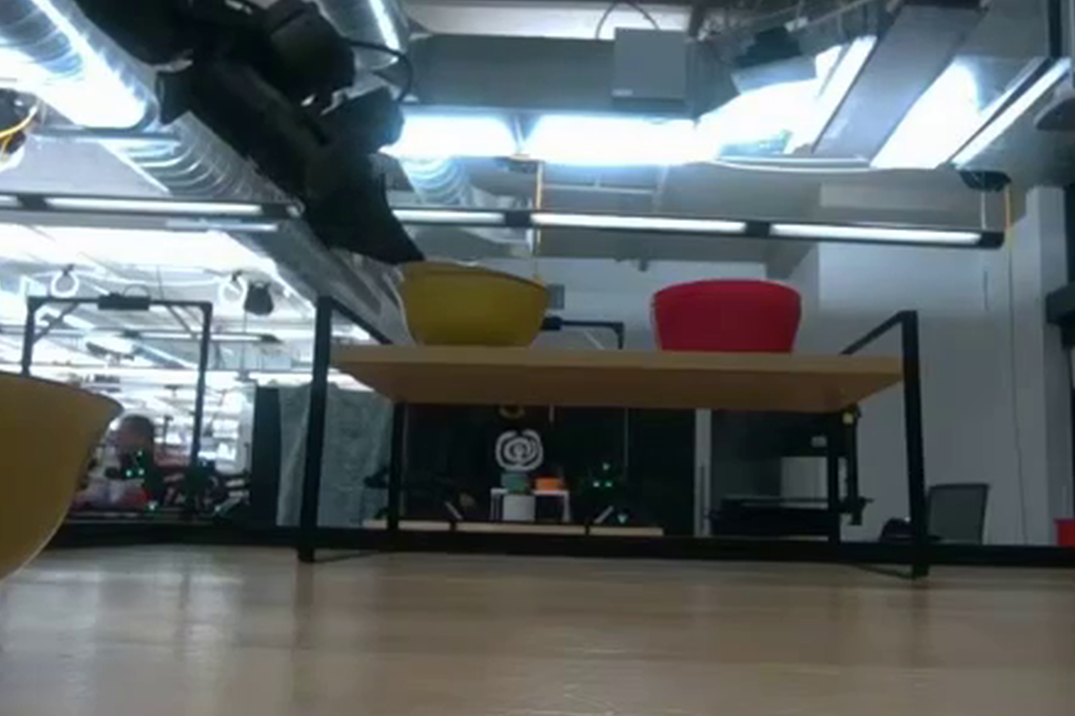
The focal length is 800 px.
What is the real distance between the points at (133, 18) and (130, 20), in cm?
0.4
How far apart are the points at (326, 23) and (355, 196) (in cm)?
15.7
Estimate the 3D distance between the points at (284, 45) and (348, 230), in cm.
14.8
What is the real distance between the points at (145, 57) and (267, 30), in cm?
8.9
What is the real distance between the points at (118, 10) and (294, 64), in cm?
11.6
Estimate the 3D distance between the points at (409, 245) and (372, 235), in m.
0.029
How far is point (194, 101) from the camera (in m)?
0.576
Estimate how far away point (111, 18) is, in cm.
54.2
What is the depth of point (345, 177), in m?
0.536
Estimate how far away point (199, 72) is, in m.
0.566
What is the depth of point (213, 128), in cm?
58.8
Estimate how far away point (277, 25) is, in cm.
61.2
